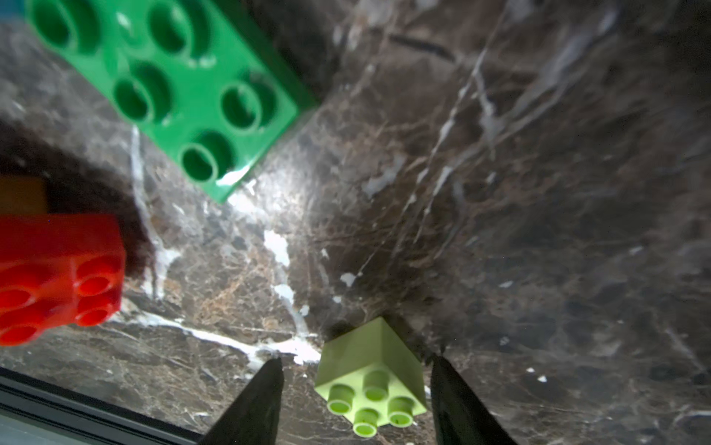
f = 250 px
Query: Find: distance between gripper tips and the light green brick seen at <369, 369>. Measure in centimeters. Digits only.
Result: 1.1
